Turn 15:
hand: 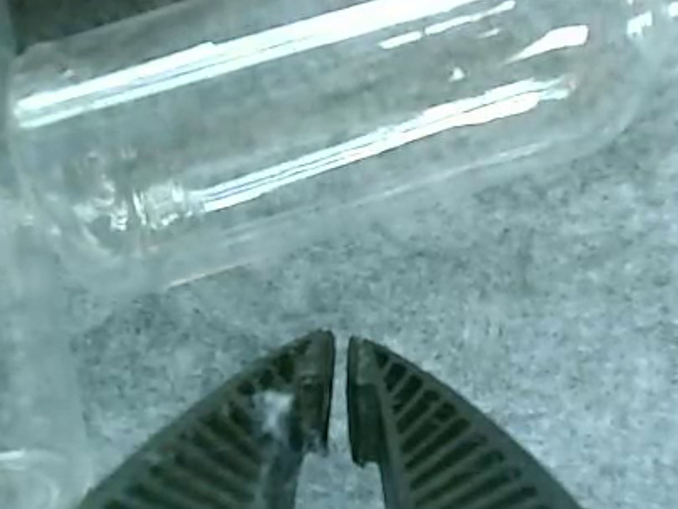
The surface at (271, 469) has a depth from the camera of ninety-eight millimetres.
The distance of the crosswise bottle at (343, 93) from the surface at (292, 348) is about fifty millimetres.
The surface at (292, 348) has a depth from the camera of one hundred twenty millimetres.
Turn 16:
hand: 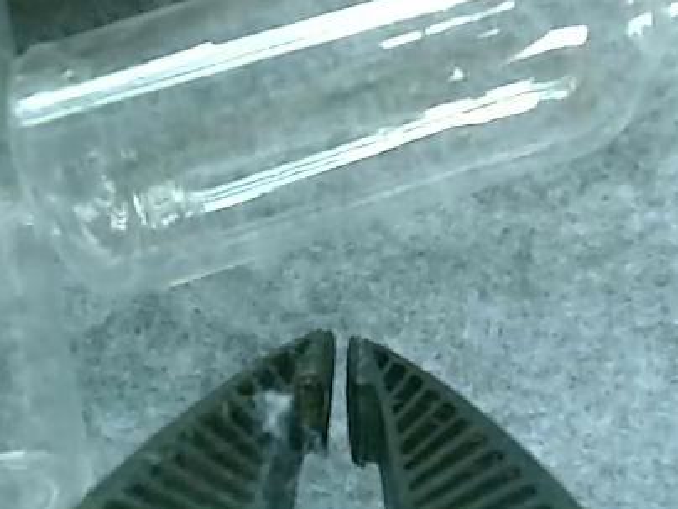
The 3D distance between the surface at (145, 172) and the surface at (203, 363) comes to thirty-seven millimetres.
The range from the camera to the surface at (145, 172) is one hundred forty-four millimetres.
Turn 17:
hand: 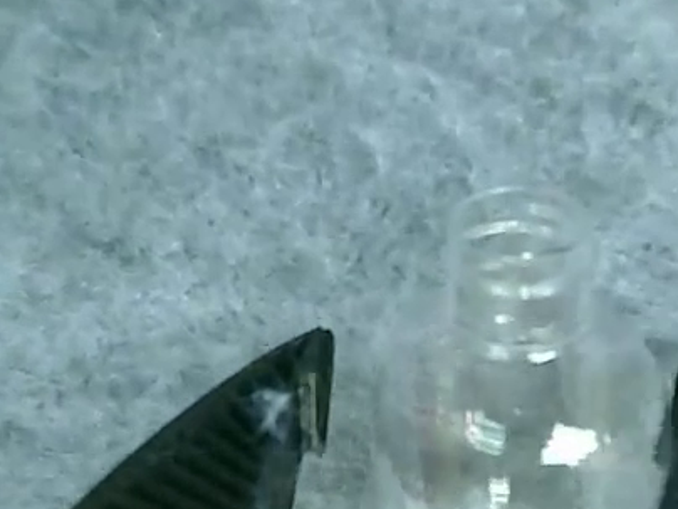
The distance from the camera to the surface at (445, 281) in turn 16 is one hundred thirty-seven millimetres.
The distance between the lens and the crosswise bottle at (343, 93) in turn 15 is one hundred forty-one millimetres.
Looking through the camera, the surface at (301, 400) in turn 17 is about one hundred seven millimetres away.
